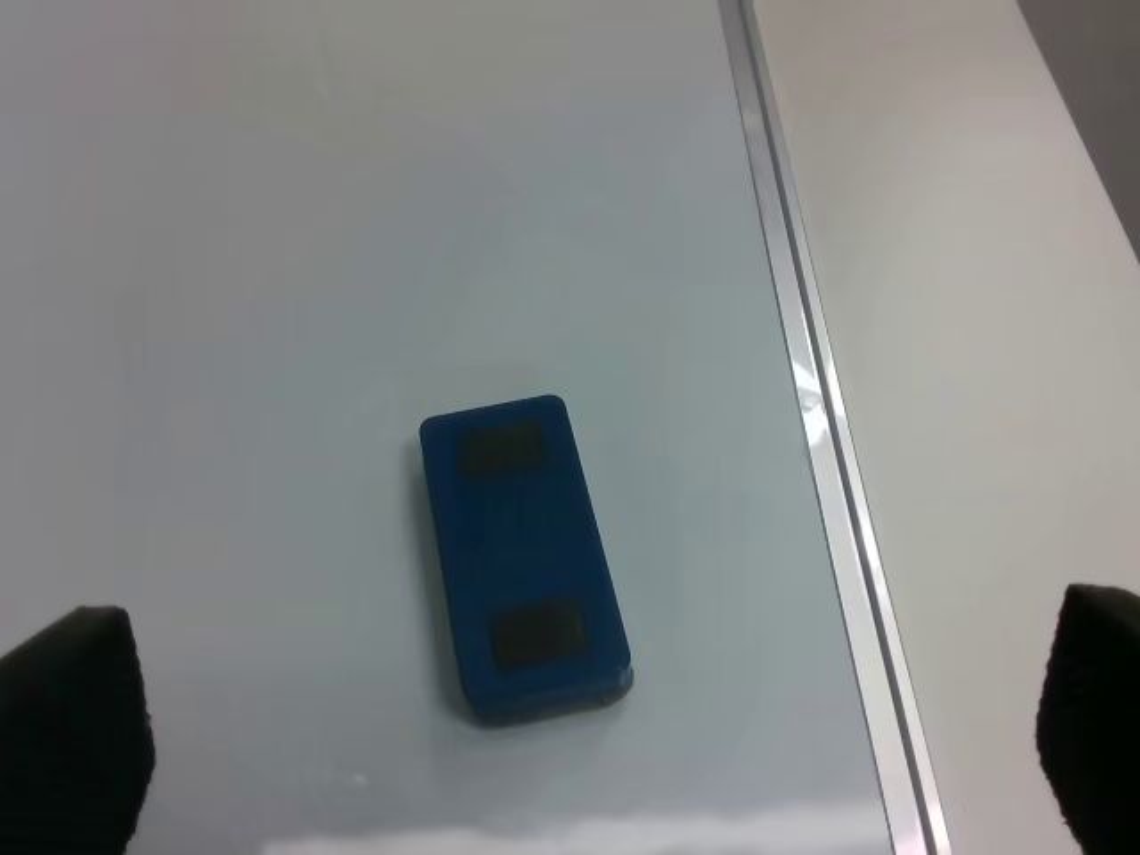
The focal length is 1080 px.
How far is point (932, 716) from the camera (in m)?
0.37
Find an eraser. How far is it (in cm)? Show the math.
Position in the image: (521, 558)
Edge pixels: (493, 404), (553, 712)
Span in the image = sqrt((553 - 493)^2 + (712 - 404)^2) = 314 px
Actual span: about 11.4 cm
Depth = focal length * actual span / span in the image = 1080 * 11.4 / 314 = 39.2 cm
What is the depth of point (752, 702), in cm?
36.5
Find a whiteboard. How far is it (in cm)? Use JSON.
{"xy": [323, 234], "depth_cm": 47.3}
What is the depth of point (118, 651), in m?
0.11
